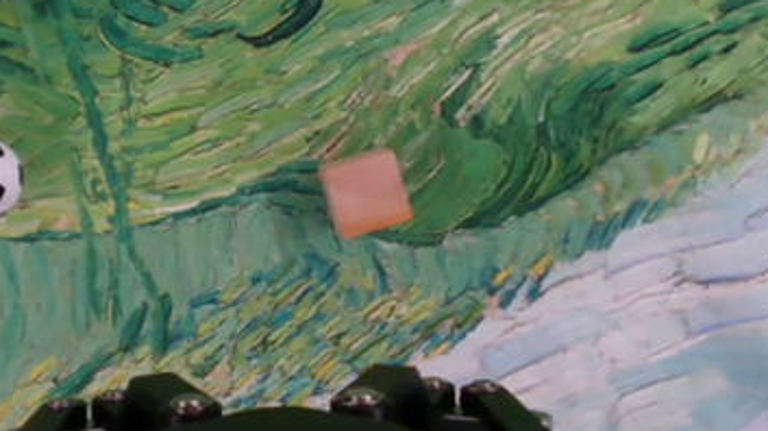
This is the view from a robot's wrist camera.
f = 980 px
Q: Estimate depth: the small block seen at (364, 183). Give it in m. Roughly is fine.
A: 0.40 metres
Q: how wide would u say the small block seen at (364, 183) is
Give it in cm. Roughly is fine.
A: 3 centimetres
